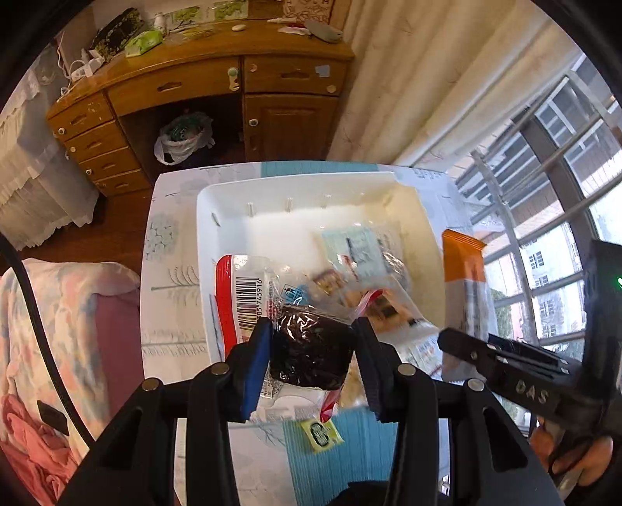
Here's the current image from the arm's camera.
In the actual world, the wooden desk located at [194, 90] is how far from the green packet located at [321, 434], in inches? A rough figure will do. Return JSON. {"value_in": 37}
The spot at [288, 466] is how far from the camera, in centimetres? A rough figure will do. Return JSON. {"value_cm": 26}
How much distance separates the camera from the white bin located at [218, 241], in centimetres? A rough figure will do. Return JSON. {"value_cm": 35}
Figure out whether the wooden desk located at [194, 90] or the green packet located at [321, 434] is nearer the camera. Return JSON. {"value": "green packet"}
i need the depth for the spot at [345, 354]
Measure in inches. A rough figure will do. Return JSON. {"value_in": 4}
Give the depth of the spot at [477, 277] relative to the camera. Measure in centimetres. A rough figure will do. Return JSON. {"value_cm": 16}
